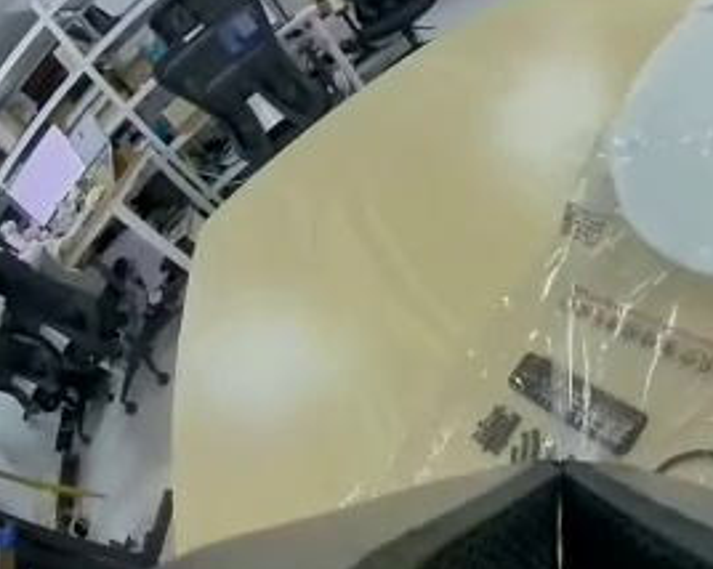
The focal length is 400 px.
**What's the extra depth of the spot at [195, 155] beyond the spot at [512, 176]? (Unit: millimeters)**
3007 millimeters.

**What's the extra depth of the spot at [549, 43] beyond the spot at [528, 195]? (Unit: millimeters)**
89 millimeters.

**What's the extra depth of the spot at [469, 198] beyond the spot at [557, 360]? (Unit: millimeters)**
90 millimeters.

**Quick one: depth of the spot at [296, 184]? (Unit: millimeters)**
412 millimeters.

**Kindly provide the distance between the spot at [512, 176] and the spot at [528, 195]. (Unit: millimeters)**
22 millimeters.

